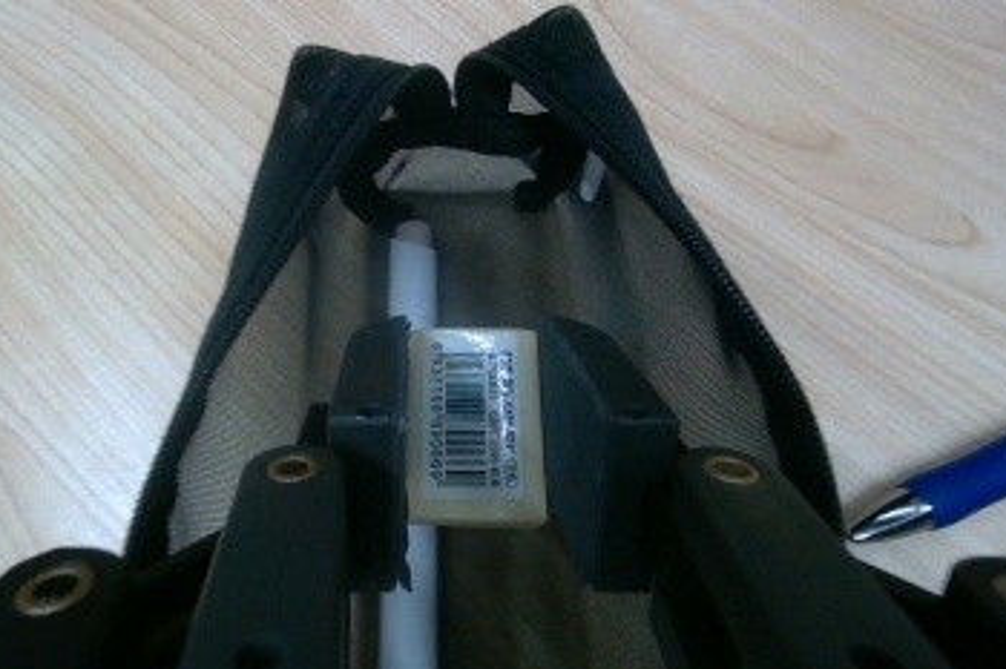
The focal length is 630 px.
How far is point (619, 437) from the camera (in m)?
0.07
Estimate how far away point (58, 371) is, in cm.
17.7
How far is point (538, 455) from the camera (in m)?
0.10
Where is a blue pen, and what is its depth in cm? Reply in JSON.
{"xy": [958, 489], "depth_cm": 13.7}
